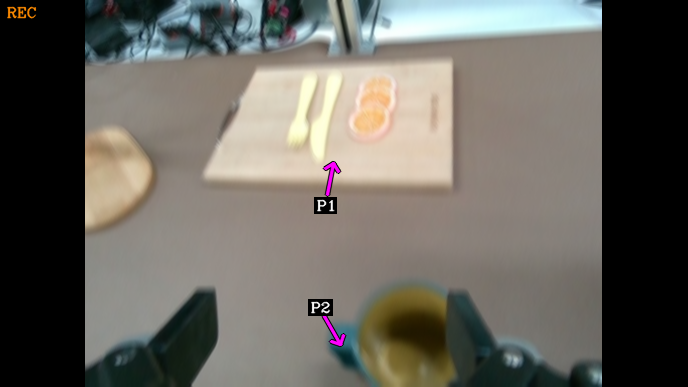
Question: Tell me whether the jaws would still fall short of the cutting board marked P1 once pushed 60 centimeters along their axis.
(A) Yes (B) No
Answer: (B)

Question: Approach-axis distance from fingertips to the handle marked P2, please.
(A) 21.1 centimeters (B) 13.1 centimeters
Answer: (B)

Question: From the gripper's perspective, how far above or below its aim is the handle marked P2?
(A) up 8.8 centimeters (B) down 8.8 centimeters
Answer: (B)

